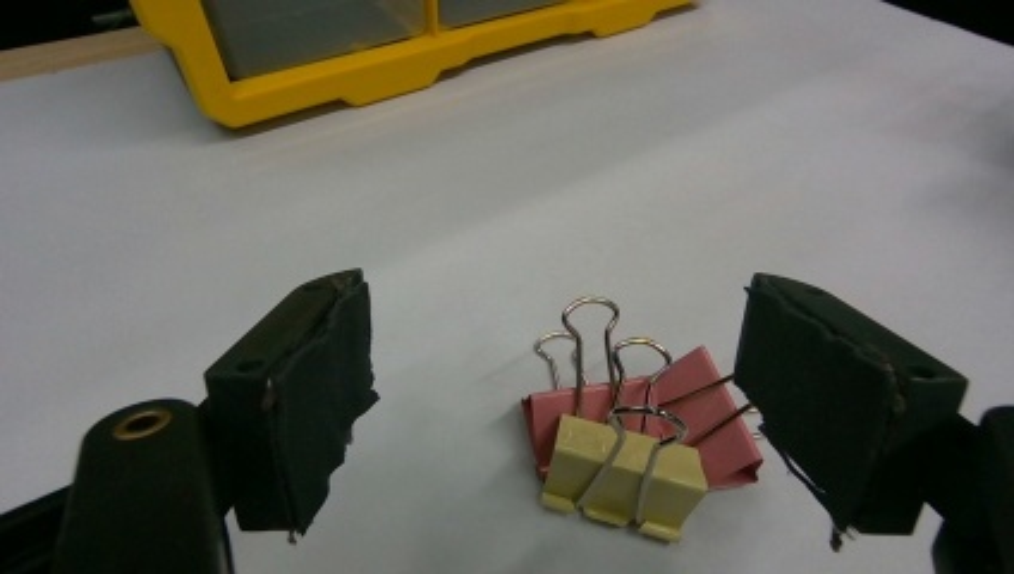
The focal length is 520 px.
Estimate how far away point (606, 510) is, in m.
0.15
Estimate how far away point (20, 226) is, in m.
0.22
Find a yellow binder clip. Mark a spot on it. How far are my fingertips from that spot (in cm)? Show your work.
Where the fingertips would meet: at (551, 321), depth ≈ 11.4 cm
Yellow binder clip: at (639, 484), depth ≈ 14.4 cm
Forward = object depth − fingertip depth = 14.4 − 11.4 = 3.0 cm
Right of the fingertips ≈ 2.7 cm
Down from the fingertips ≈ 4.7 cm
Straight-line distance = √(forward² + right² + down²) = √(3.0² + 2.7² + 4.7²) = 6.2 cm
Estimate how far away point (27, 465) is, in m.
0.16
